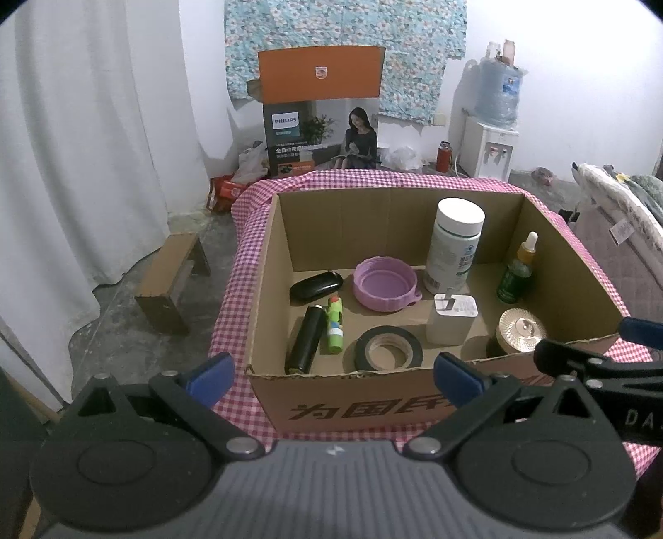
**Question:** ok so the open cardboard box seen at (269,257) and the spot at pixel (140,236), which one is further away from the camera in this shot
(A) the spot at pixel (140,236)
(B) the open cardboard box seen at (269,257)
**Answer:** A

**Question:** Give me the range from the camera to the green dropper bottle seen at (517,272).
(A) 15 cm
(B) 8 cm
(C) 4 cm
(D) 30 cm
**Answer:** D

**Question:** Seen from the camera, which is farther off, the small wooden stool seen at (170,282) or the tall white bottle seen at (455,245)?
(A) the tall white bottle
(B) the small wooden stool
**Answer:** B

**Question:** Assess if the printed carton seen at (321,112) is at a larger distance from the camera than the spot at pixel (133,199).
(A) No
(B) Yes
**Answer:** A

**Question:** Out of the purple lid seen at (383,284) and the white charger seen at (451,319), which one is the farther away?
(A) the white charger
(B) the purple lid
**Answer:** B

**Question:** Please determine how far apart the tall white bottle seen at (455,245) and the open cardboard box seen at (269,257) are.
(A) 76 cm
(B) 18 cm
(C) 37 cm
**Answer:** B

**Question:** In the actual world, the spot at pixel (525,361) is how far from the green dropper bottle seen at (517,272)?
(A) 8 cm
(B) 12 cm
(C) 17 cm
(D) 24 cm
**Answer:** C

